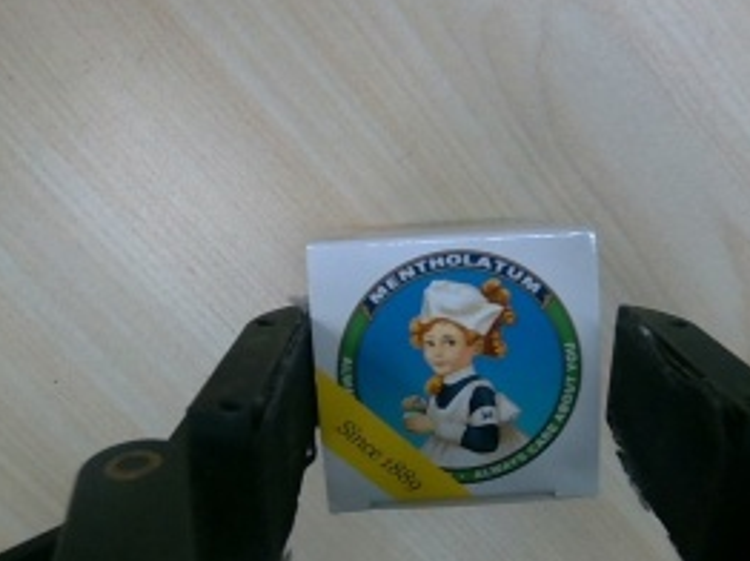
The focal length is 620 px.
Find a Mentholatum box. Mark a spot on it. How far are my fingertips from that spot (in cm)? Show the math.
Where the fingertips would meet: at (457, 345), depth ≈ 11.2 cm
Mentholatum box: at (453, 310), depth ≈ 8.8 cm
Forward = object depth - fingertip depth = 8.8 - 11.2 = -2.4 cm
Right of the fingertips ≈ -0.2 cm
Down from the fingertips ≈ -0.6 cm
Distance = √(forward² + right² + down²) = √((-2.4)² + (-0.2)² + (-0.6)²) = 2.5 cm
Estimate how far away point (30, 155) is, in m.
0.153
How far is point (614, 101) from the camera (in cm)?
15.3
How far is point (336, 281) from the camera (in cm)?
8.8
